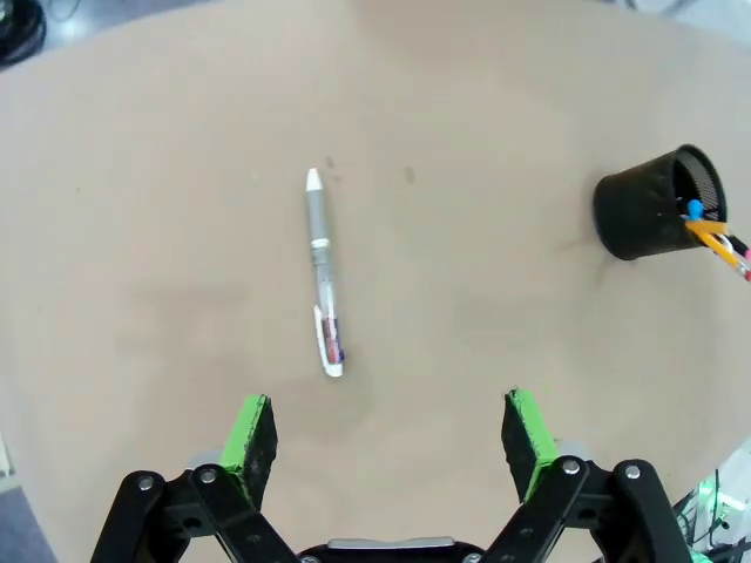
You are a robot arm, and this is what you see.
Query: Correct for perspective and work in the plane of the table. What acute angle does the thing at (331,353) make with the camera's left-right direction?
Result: 83 deg
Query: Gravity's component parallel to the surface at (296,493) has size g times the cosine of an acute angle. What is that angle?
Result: 90 deg
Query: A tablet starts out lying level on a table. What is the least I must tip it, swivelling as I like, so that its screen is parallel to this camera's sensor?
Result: 12 deg
